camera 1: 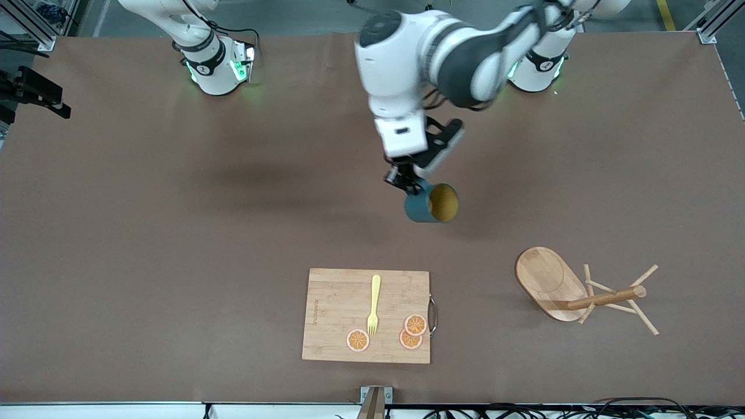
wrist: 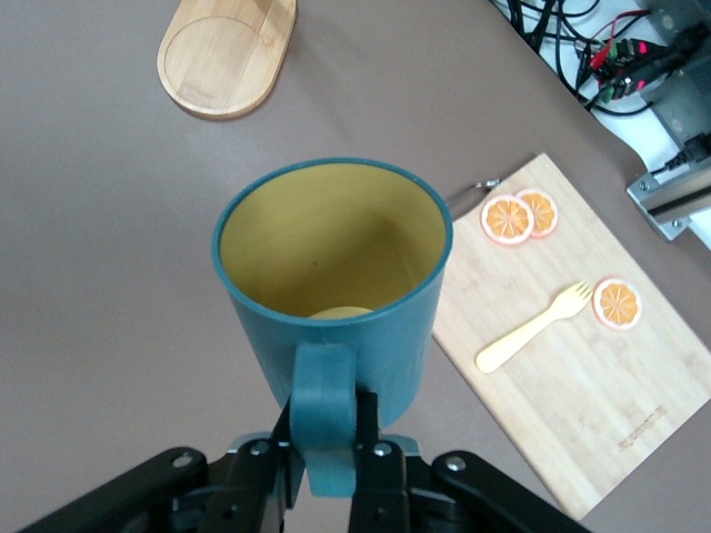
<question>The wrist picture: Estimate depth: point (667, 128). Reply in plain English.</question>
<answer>Around 0.549 meters.</answer>
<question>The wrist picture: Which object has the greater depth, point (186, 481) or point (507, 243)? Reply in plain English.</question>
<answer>Point (507, 243) is deeper.</answer>
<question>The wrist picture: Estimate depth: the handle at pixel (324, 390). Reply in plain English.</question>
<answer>0.114 meters.</answer>
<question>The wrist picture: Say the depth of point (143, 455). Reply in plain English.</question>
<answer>It's roughly 0.432 meters from the lens.</answer>
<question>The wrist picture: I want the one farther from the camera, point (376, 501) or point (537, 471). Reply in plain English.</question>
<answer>I'd go with point (537, 471).</answer>
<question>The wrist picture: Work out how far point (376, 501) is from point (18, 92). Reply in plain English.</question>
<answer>Looks like 0.610 meters.</answer>
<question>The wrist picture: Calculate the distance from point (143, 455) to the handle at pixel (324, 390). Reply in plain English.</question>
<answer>It comes to 0.411 meters.</answer>
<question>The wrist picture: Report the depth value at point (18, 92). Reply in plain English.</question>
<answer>It's about 0.485 meters away.</answer>
